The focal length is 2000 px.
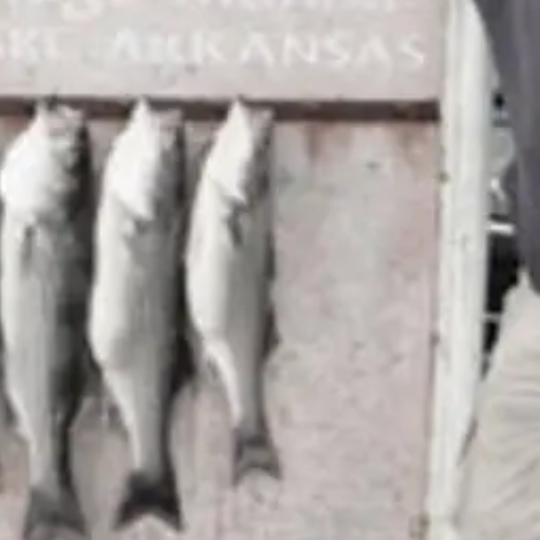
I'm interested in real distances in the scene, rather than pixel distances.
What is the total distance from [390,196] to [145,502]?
0.65 meters

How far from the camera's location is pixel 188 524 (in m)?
3.40

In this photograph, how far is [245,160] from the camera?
3172mm

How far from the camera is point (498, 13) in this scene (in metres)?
3.09

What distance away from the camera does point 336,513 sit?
3430 mm

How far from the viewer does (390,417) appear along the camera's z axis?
3408 mm

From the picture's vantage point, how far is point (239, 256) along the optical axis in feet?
10.5

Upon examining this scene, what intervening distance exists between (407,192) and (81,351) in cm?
60

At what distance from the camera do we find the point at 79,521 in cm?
337

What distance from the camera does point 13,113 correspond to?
3.19m

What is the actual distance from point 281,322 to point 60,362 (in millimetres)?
375

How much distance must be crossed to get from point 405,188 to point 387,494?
0.52 metres

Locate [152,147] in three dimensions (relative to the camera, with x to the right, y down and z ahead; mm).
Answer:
(-185, -192, 3141)

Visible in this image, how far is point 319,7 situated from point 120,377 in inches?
26.8

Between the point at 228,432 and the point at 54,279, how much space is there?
0.41 m

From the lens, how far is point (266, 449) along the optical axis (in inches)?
132

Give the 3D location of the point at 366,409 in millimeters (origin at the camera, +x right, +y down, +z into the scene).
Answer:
(161, 232, 3395)

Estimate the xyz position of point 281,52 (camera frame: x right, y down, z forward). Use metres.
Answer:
(0.02, -0.35, 3.22)
